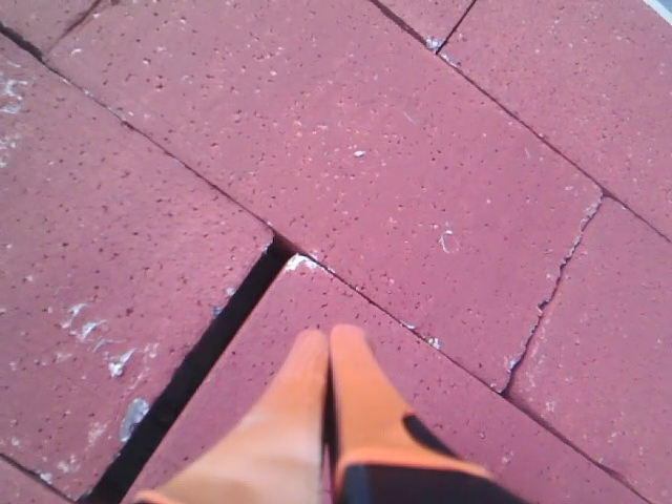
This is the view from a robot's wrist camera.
Please report the distance between the lens and the spot at pixel (523, 50).
The depth is 10.5 in.
From the viewpoint of this shot, is the spot at pixel (426, 48) under 5.8 in away? (Y/N)
N.
From the camera, how far is the spot at pixel (319, 284)?
Roughly 8.5 in from the viewpoint.
Find the distance between the spot at pixel (492, 302) and the spot at pixel (319, 284).
My estimate is 3.2 in.
Quick one: depth of the spot at pixel (395, 26)?
Around 9.8 in.
From the camera's point of view, is the spot at pixel (511, 351) more than 5 in away? (Y/N)
Y.
